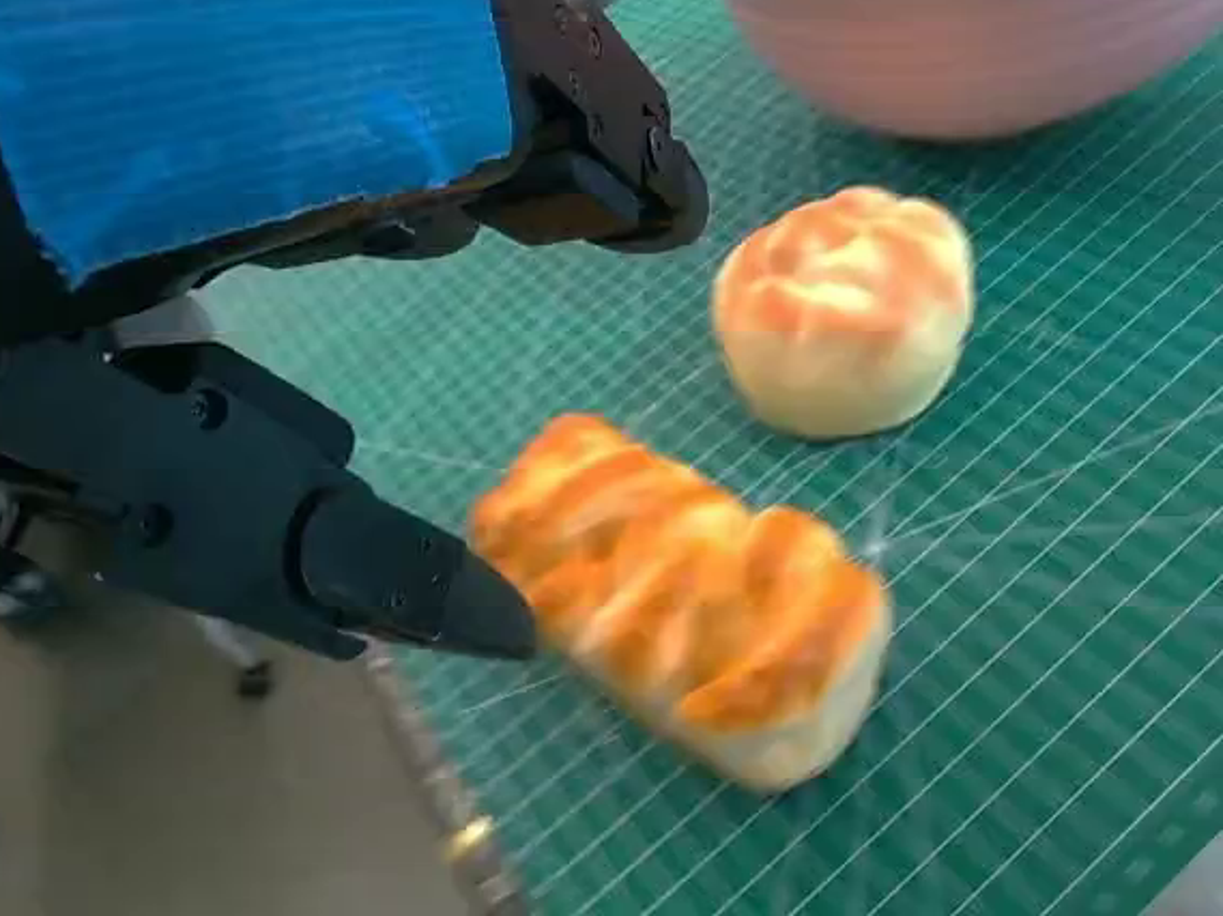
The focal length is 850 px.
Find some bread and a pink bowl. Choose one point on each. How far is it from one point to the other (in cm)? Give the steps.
Bread: at (723, 620), depth ~ 18.9 cm
Pink bowl: at (933, 11), depth ~ 23.3 cm
Offset in the image plane ~ 17.3 cm
Depth offset = 23.3 - 18.9 = 4.4 cm
Straight-line distance = sqrt(offset in the image plane**2 + depth offset**2) = sqrt(17.3**2 + 4.4**2) = 17.9 cm
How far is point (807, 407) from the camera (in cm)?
24.6
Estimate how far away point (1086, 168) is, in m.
0.289
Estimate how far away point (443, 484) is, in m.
0.304
